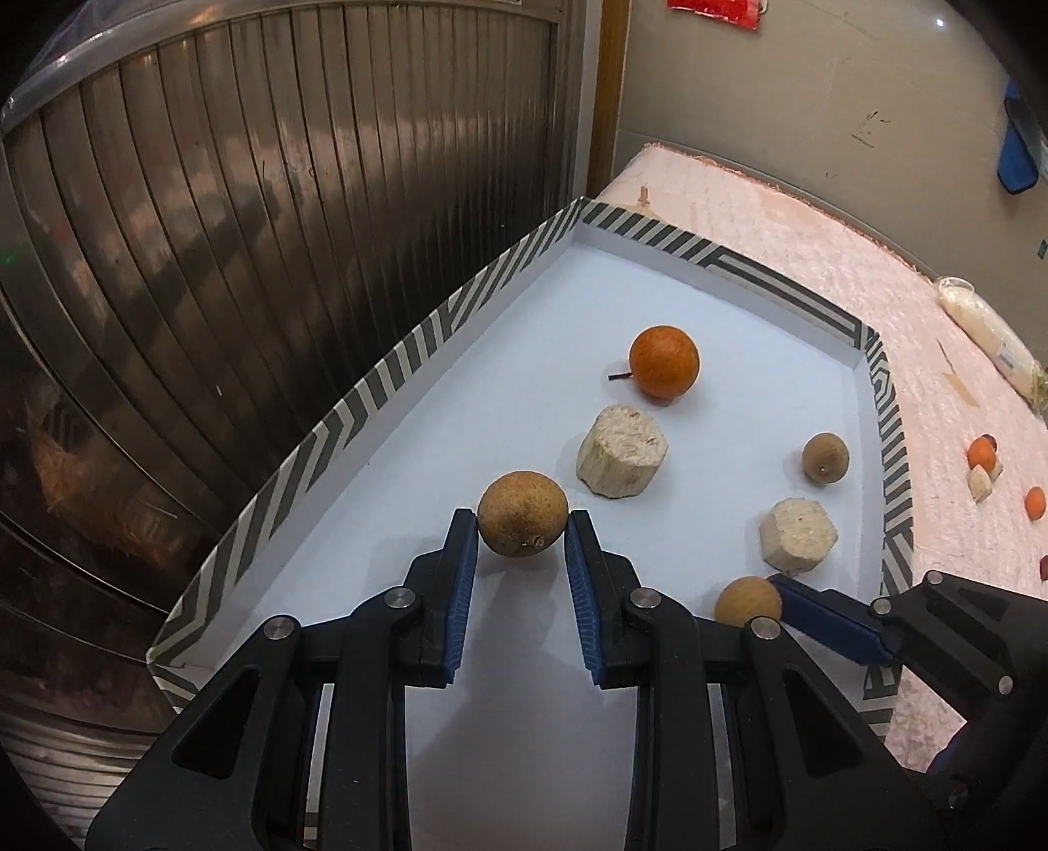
To be horizontally centred in the wrist-camera photo, does the striped tray at pixel (791, 367) need to move right or left?
left
in the photo, does the brown round fruit at pixel (522, 512) have to go down or up to get to the striped tray at pixel (791, 367)?
up
In terms of the image's left and right, which way does the brown round fruit at pixel (522, 512) go to reach the striped tray at pixel (791, 367)?
right
Taking the striped tray at pixel (791, 367) as the reference, is the brown round fruit at pixel (522, 512) closer or farther from the camera's point of view?
closer
Looking at the gripper camera image, is the brown round fruit at pixel (522, 512) narrower than 5.2 cm? Reply YES or NO.
YES
